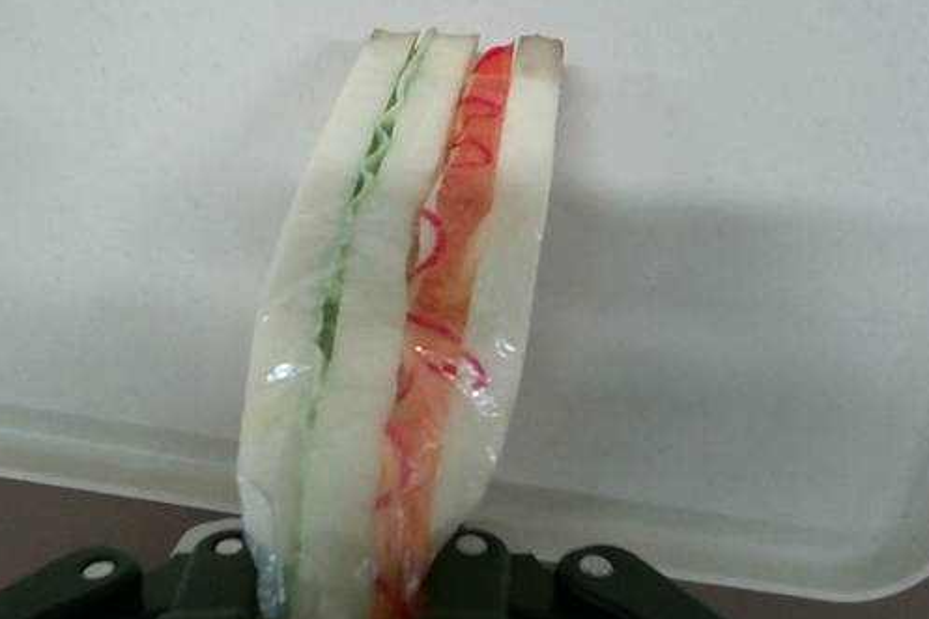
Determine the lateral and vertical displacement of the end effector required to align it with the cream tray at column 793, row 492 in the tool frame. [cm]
Move the gripper 12.6 centimeters to the right and 3.0 centimeters down.
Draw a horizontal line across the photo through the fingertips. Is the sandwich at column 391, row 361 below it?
No.
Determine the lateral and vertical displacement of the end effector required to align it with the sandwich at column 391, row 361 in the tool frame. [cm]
Move the gripper 0.7 centimeters to the right and 4.4 centimeters up.
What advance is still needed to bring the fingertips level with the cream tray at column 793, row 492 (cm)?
Roughly 5.3 centimeters.
